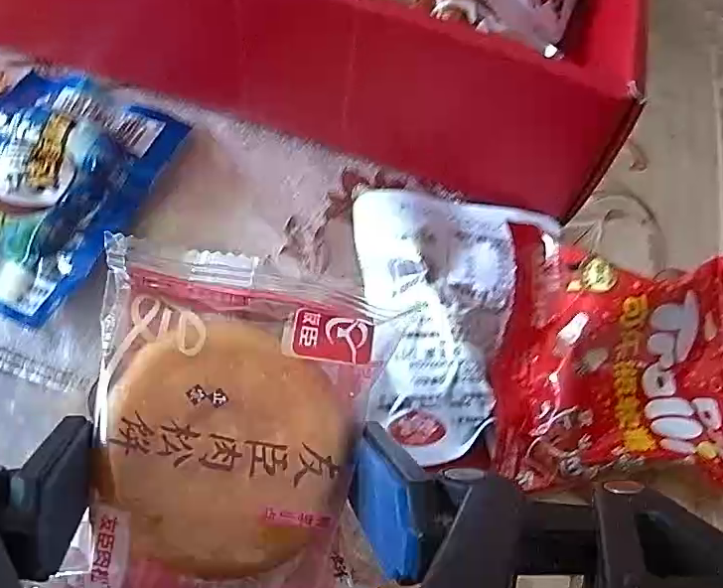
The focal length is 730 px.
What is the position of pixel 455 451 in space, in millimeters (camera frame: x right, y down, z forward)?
(26, 42, 195)

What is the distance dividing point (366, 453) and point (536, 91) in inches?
4.43

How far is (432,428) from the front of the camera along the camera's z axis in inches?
7.77

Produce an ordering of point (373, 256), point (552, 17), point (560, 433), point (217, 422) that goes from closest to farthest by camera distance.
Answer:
point (217, 422) → point (560, 433) → point (373, 256) → point (552, 17)

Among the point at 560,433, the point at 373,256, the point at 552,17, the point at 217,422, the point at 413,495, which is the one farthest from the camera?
the point at 552,17

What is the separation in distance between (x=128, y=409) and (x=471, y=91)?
0.417 feet

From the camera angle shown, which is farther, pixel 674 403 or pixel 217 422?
pixel 674 403

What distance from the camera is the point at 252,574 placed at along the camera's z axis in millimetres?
129

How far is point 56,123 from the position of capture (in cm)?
22.2

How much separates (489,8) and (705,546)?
0.218m

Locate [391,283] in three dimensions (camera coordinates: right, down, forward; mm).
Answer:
(9, -3, 221)

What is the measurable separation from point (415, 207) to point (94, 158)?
10.3 centimetres

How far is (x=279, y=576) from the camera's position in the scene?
130 millimetres

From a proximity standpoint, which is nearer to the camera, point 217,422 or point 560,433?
point 217,422

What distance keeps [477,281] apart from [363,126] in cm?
6.0

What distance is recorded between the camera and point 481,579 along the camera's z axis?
0.074 m

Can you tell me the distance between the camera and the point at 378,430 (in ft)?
0.443

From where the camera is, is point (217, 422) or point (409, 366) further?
point (409, 366)

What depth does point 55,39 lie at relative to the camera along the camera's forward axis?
0.238m

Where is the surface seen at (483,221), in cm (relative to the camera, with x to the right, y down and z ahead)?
(3.9, -2.2, 23.4)

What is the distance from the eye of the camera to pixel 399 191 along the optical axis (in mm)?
238

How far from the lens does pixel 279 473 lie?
132 mm

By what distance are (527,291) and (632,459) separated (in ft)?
0.184
